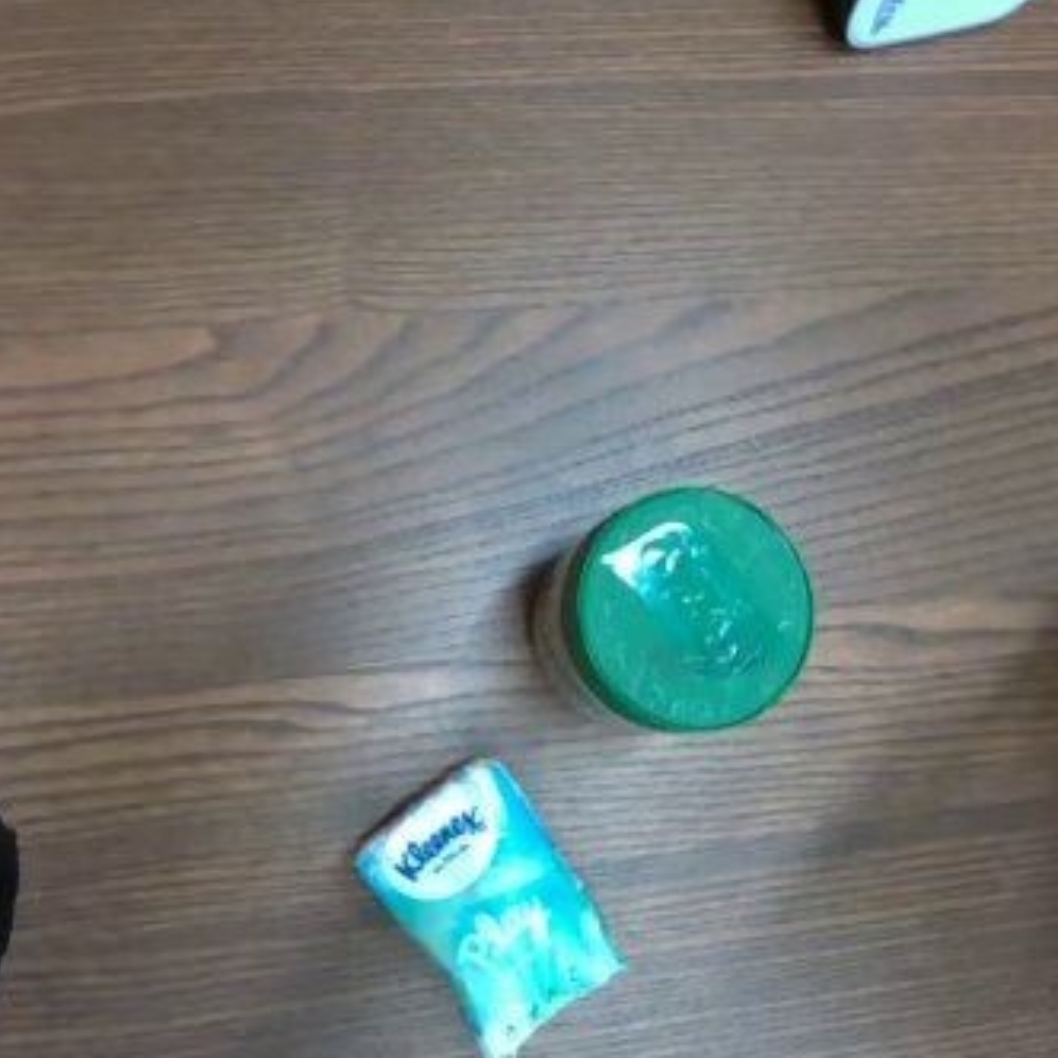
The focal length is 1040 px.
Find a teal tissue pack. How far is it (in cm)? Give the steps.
Position in the image: (470, 877)
Endpoints: (429, 950), (563, 858)
Size in the image = √((563 - 429)² + (950 - 858)²) = 163 px
Actual size ≈ 4.6 cm
Depth = focal length × actual size / size in the image = 1040 × 4.6 / 163 = 29.3 cm
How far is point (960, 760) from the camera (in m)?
0.364
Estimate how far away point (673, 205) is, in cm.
39.0
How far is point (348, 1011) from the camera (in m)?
0.320
